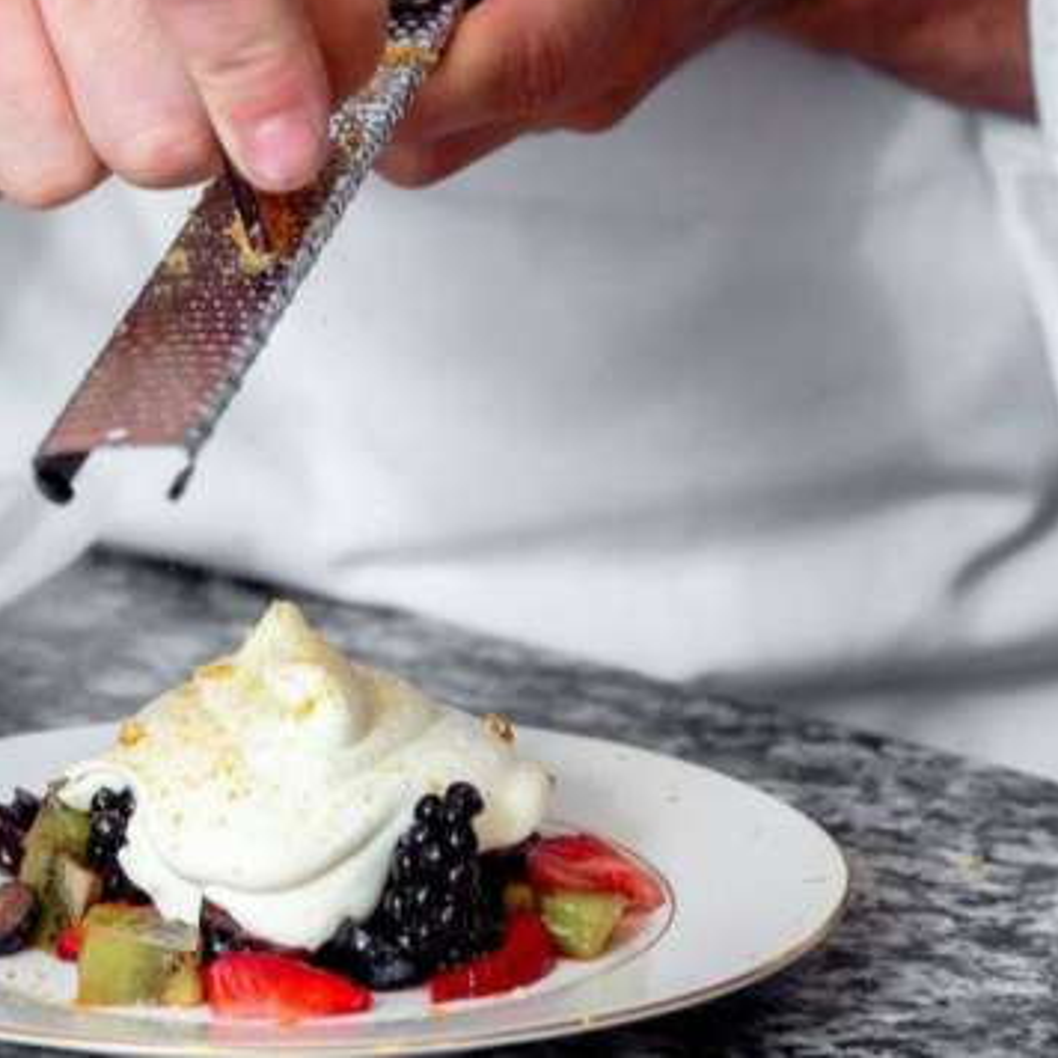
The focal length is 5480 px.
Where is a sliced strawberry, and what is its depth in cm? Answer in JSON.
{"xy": [277, 988], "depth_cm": 106.8}
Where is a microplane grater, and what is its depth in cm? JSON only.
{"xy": [227, 242], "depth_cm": 108.8}
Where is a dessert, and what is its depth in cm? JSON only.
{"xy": [298, 845], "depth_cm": 109.0}
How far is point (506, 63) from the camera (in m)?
1.243
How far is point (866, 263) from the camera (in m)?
1.435
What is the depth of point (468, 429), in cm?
145.1
